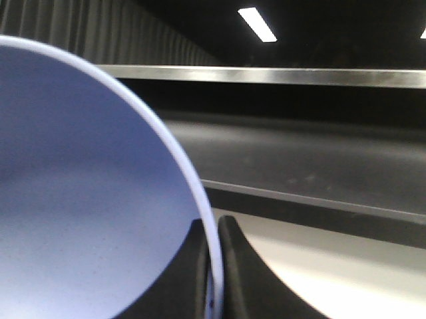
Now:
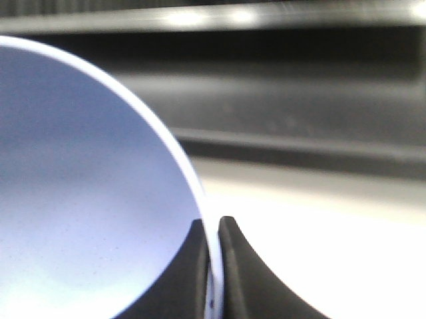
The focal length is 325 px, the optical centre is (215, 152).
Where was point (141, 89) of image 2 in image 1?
hidden
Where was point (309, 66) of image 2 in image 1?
[326, 125]
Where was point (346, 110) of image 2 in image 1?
[364, 170]
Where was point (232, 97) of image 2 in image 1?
[251, 149]
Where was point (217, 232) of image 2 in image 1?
on the gripper
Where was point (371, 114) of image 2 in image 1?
[389, 175]
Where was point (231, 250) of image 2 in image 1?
on the gripper
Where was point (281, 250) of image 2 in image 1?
out of view
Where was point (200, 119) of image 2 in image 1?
[218, 168]
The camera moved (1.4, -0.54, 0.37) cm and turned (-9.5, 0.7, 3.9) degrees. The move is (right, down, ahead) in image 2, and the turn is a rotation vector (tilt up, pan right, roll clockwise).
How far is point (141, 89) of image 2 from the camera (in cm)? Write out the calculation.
In image 1: hidden, so can't triangulate
Depth by eye ≈ 37.4 cm
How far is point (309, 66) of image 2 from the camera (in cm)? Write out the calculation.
In image 1: (326, 125)
Lens distortion: small
Corrected for the turn = (326, 125) rotated by (9.5, -0.7, -3.9) degrees = (321, 62)
Parallax in x = 321 - 309 = 12 px
Pixels from centre = 321 - 215 = 106 px
Depth = (focal length × move right - pixels from centre × move ahead) / parallax = (325 × 1.4 - 106 × 0.37) / 12 = (455 - 39.22) / 12 = 415.78 / 12 = 34.6 cm
